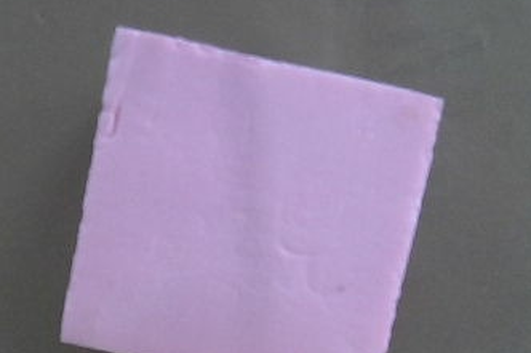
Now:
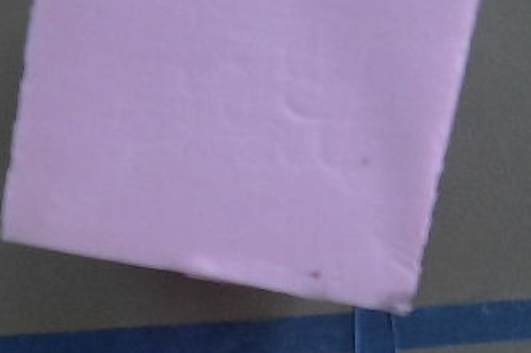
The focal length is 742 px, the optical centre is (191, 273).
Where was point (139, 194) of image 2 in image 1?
[167, 309]
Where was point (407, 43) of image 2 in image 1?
[374, 201]
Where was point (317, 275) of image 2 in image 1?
out of view
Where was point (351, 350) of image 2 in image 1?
out of view
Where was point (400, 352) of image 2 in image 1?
out of view
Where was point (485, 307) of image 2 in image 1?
out of view
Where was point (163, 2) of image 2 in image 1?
[190, 167]
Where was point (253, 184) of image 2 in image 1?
[254, 304]
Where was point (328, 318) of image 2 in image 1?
out of view
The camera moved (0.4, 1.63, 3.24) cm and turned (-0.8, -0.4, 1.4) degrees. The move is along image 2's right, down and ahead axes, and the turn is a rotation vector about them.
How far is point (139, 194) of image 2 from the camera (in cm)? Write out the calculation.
Same point in image 1: (167, 309)
Lens distortion: small
Corrected for the turn = (167, 309) rotated by (0.8, 0.4, -1.4) degrees = (173, 299)
Shift in y = 299 - 194 = 105 px
Pixels from centre = 299 - 273 = 26 px
Depth = (focal length * move down - pixels from centre * move ahead) / shift = (742 * 1.63 - 26 * 3.24) / 105 = (1209.46 - 84.24) / 105 = 1125.22 / 105 = 10.7 cm
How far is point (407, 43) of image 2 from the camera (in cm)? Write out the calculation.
Same point in image 1: (374, 201)
Lens distortion: small
Corrected for the turn = (374, 201) rotated by (0.8, 0.4, -1.4) degrees = (378, 186)
Shift in y = 186 - 43 = 143 px
Pixels from centre = 186 - 273 = -87 px
Depth = (focal length * move down - pixels from centre * move ahead) / shift = (742 * 1.63 - (-87) * 3.24) / 143 = (1209.46 - (-281.88)) / 143 = 1491.34 / 143 = 10.4 cm
